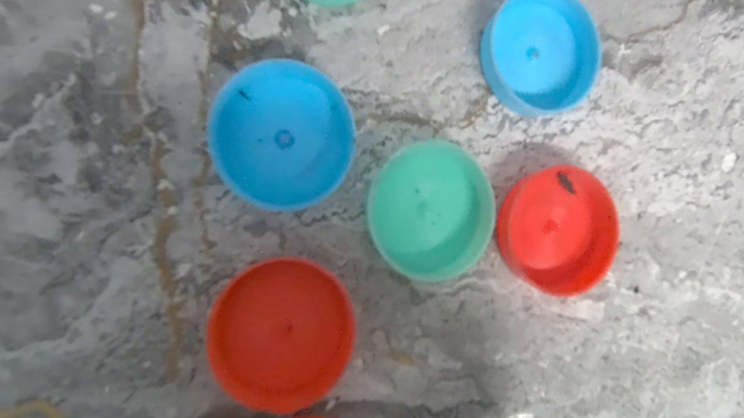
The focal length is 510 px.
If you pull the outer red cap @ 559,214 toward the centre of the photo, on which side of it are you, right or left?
left
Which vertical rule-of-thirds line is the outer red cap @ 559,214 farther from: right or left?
left
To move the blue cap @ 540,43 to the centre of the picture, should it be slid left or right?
left
